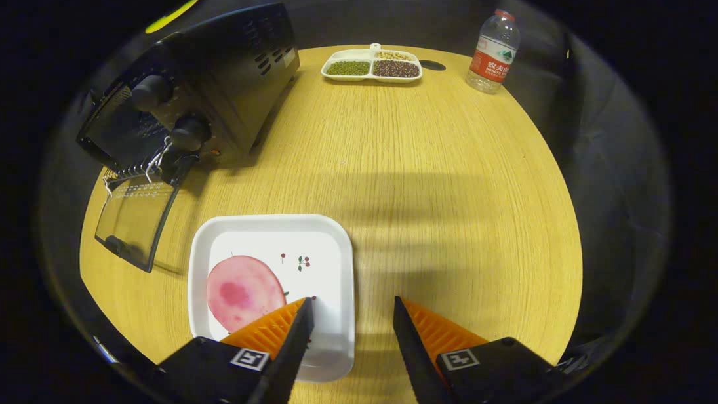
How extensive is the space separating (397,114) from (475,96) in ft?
0.518

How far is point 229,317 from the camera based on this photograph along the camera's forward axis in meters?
0.124

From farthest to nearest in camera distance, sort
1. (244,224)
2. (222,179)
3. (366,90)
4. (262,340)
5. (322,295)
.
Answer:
1. (366,90)
2. (222,179)
3. (244,224)
4. (322,295)
5. (262,340)

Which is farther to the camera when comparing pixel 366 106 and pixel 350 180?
pixel 366 106

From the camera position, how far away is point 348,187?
180mm

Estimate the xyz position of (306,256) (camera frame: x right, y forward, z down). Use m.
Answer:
(-0.040, 0.154, 0.047)

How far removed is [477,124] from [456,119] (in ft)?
0.094

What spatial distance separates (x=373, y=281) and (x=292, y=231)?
7.9 cm

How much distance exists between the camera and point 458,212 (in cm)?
15.8

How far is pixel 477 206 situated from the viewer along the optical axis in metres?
0.159

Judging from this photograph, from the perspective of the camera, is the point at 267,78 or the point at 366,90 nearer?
the point at 267,78

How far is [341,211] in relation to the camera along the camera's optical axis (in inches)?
6.67

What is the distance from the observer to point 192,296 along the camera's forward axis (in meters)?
0.125

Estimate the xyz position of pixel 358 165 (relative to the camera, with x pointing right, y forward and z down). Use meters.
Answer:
(-0.001, 0.191, -0.038)

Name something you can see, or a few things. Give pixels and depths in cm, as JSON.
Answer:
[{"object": "pink food slice", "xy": [244, 292], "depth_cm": 13.6}, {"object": "white plate", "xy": [322, 286], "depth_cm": 14.0}, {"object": "bench", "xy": [431, 191], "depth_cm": 17.0}]

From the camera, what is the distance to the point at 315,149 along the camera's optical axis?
207 millimetres

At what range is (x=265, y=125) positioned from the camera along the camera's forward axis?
239 millimetres

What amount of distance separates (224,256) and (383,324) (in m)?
0.149
